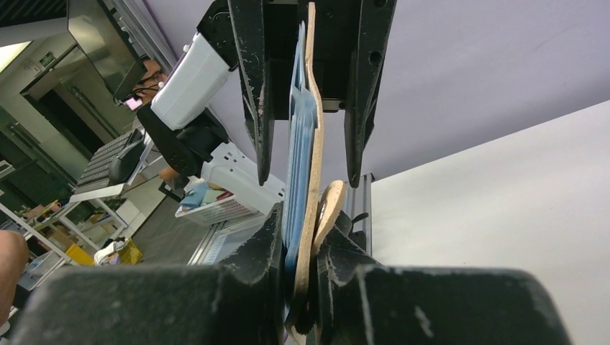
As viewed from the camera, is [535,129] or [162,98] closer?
[162,98]

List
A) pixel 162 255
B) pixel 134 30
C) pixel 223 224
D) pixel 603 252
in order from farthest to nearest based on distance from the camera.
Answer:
pixel 162 255 > pixel 223 224 > pixel 134 30 > pixel 603 252

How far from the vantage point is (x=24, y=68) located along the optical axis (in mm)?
4202

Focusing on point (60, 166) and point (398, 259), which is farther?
point (60, 166)

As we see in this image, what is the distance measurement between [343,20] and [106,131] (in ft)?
17.78

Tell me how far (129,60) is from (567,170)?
81.2cm

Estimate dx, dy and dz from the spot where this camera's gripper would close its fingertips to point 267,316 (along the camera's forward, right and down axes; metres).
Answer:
(-0.086, -0.006, 0.013)

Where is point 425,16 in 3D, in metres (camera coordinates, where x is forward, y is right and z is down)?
(0.593, 0.235, -0.301)

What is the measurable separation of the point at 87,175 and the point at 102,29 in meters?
0.38

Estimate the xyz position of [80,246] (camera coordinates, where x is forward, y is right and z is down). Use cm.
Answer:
(372.9, -269.2, 88.7)

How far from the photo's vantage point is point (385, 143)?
76.5 centimetres

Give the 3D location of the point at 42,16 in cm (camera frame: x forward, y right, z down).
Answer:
(369.9, -312.9, -187.9)

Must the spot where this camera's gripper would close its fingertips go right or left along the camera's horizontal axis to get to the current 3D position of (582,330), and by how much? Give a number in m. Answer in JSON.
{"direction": "right", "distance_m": 0.305}

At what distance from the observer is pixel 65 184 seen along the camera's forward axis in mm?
4568

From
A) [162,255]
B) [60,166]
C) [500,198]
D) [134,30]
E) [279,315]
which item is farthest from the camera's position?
[60,166]

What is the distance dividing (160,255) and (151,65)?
2825 mm

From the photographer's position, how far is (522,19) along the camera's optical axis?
0.57 meters

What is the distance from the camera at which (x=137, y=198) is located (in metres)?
4.43

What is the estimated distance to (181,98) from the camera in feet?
1.34

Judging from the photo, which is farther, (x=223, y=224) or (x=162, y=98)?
(x=223, y=224)

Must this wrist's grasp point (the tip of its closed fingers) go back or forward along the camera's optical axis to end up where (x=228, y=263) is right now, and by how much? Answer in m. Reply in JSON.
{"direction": "back", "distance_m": 0.070}

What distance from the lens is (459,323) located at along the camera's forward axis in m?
0.03

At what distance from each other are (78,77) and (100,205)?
1.88 meters

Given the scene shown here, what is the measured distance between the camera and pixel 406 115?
710 mm

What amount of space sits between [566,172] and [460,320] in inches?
24.83

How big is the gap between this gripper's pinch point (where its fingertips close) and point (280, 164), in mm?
701

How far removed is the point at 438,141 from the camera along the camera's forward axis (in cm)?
73.0
